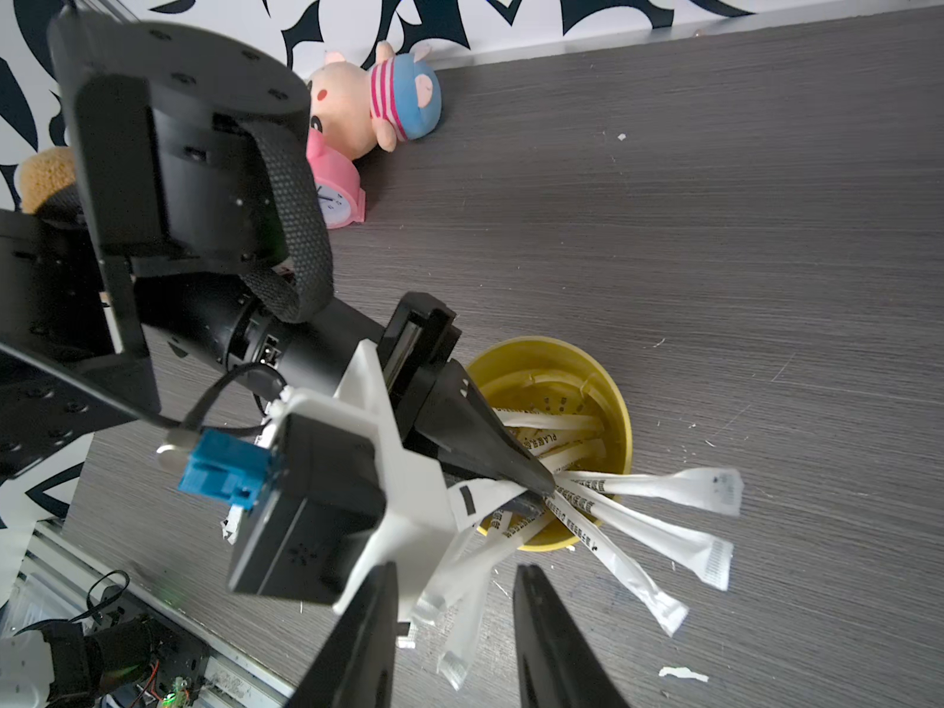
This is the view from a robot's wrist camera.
What planar move lines the claw up with the pink alarm clock, no forward motion? -> 144 millimetres left; 61 millimetres up
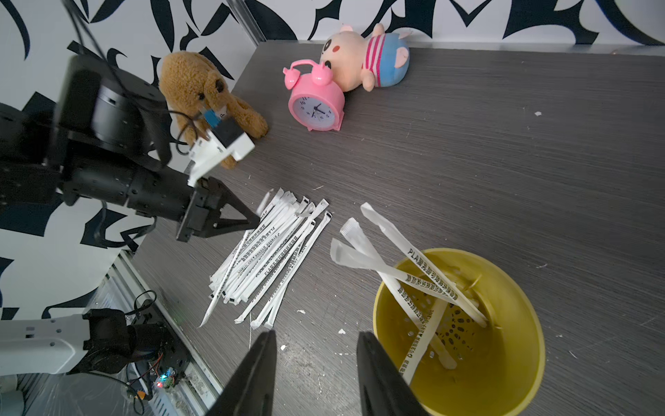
What planar move lines the claw up with the striped plush doll, no forward motion? -> 86 millimetres right; 121 millimetres up
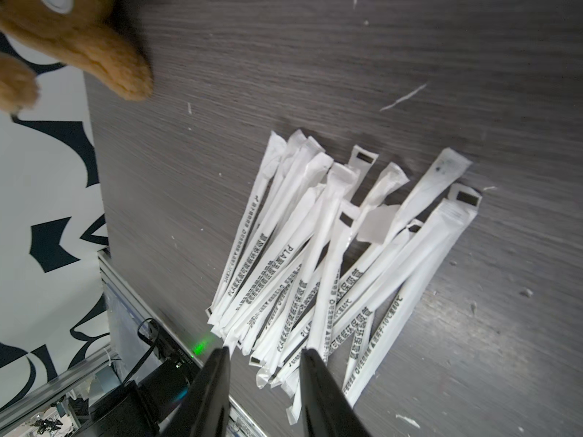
What planar move lines the claw up with the brown teddy bear, no forward motion? -> 172 millimetres left; 130 millimetres up
